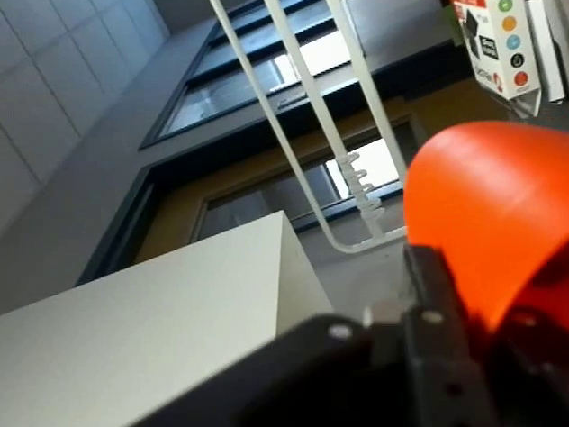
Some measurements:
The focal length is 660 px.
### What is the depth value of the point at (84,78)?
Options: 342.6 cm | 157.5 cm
342.6 cm

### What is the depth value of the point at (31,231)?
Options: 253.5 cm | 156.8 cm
253.5 cm

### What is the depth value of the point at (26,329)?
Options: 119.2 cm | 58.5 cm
119.2 cm

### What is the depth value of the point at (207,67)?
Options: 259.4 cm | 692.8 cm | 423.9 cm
423.9 cm

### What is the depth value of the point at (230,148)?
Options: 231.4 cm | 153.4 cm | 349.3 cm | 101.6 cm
349.3 cm

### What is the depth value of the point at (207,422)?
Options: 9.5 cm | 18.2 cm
9.5 cm

